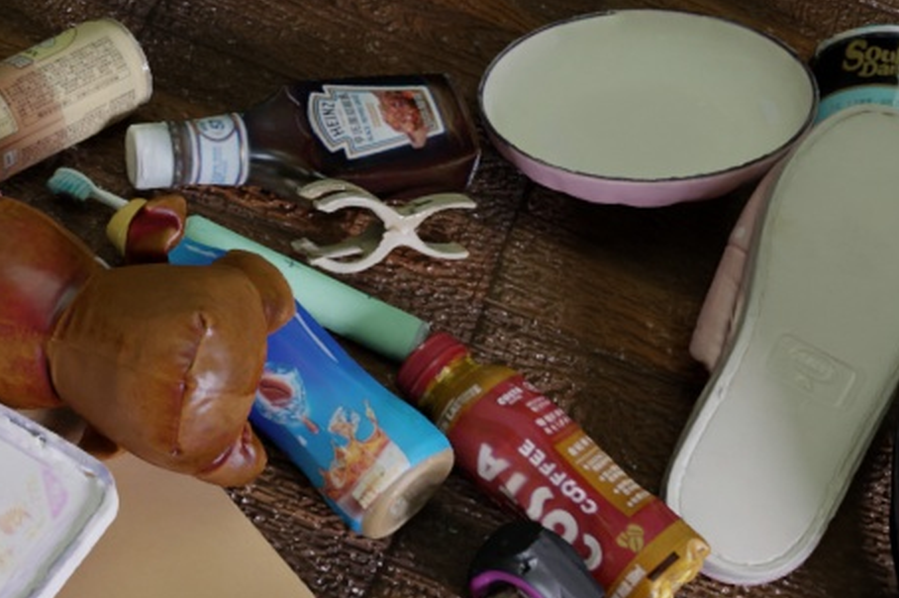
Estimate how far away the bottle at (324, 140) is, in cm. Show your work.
Endpoints: (126, 156), (480, 135)
Actual size: about 20.0 cm
Size in the image = sqrt((480 - 126)^2 + (156 - 135)^2) = 355 px
Focal length: about 1820 px
Depth = focal length * actual size / size in the image = 1820 * 20.0 / 355 = 102.5 cm
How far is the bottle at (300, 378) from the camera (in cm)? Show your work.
Endpoints: (117, 208), (420, 511)
Actual size: about 21.7 cm
Size in the image = sqrt((420 - 117)^2 + (511 - 208)^2) = 429 px
Depth = focal length * actual size / size in the image = 1820 * 21.7 / 429 = 92.1 cm
